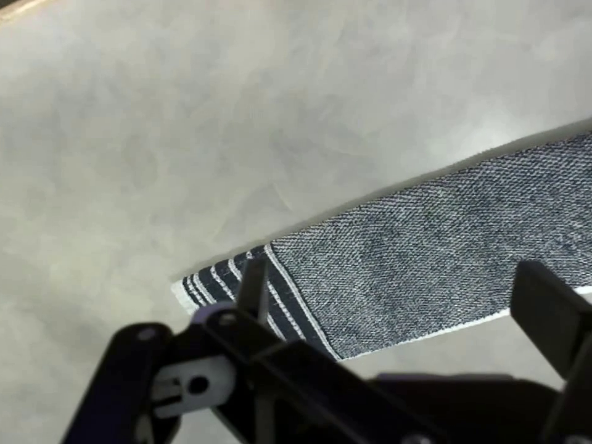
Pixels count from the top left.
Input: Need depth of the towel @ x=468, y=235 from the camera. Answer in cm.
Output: 37.6 cm
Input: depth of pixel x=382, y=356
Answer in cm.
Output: 46.2 cm
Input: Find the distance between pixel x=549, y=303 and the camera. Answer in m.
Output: 0.134 m
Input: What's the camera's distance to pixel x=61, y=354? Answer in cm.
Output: 51.1 cm
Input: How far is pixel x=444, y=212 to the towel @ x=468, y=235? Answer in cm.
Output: 2.9 cm
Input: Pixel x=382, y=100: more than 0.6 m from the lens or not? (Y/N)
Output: N
